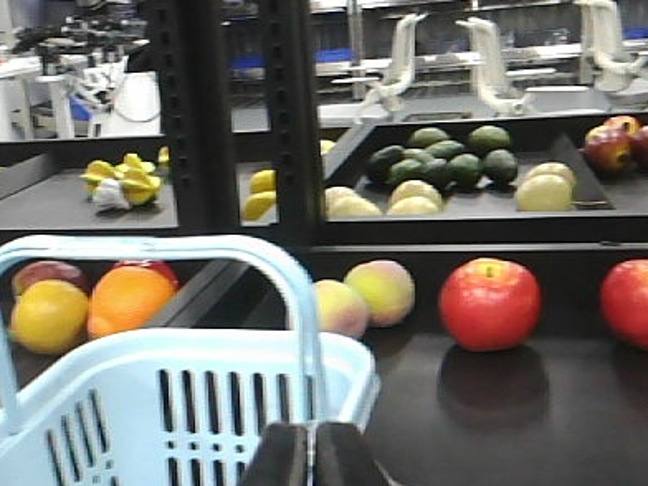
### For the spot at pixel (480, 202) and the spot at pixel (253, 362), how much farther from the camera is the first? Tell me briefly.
About 819 mm.

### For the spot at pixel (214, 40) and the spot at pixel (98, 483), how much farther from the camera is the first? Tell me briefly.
About 475 mm.

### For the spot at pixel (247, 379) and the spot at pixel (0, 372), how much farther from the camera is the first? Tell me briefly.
About 80 mm.

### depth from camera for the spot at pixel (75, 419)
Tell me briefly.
About 494 mm from the camera.

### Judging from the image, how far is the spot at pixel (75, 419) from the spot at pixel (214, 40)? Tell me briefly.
About 605 mm apart.

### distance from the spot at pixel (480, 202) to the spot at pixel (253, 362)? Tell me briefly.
That's roughly 883 mm.

